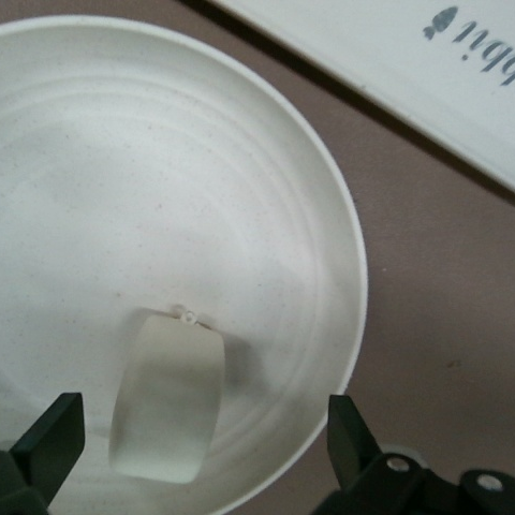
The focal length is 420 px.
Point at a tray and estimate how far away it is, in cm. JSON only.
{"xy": [486, 86], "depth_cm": 17.6}
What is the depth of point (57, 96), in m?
0.157
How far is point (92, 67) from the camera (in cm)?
15.3
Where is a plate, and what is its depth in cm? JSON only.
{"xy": [14, 161], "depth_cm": 15.9}
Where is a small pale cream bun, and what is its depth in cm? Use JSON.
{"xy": [166, 402], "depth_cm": 14.5}
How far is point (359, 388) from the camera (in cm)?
19.8
